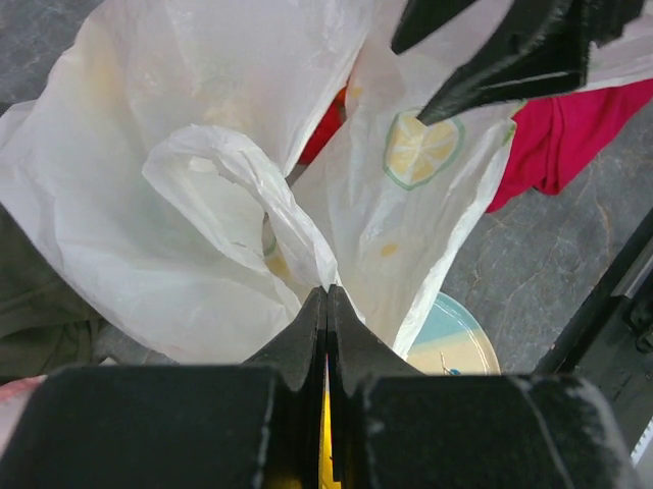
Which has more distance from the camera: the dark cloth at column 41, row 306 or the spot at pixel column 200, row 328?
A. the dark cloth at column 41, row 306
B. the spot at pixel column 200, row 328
A.
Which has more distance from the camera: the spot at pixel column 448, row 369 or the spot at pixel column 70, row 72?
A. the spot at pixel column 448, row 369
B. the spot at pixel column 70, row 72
A.
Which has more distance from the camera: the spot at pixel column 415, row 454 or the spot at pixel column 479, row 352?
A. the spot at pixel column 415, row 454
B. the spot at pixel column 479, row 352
B.
